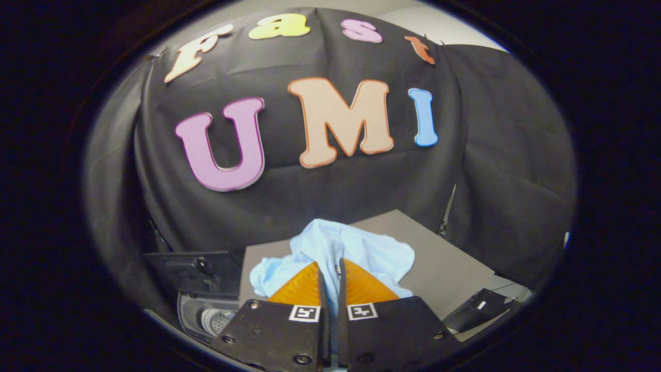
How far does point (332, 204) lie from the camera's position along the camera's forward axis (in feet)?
1.866

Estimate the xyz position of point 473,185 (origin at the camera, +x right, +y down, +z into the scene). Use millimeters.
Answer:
(779, -50, 721)

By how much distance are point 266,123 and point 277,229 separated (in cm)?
39.5

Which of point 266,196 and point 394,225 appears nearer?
point 394,225

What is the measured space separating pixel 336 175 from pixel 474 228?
950 mm

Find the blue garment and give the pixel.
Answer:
[356, 248]

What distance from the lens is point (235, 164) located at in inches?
16.98

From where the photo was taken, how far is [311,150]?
45.7cm

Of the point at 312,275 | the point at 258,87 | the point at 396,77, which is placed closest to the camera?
the point at 312,275

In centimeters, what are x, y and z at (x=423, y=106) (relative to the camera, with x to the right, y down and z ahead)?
(34.4, -38.5, 51.2)

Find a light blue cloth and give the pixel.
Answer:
(335, 248)

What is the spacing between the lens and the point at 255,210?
51.2cm

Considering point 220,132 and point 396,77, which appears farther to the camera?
point 396,77

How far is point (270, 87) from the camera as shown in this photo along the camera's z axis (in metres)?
0.351

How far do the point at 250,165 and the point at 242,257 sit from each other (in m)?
0.428

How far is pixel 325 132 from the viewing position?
441mm

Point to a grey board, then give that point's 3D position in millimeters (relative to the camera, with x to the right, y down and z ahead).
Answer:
[444,258], at (181, 124, 218)

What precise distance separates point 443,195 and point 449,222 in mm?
373

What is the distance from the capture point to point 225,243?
524 millimetres

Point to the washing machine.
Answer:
(206, 315)

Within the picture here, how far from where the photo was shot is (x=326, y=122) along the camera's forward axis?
1.409ft
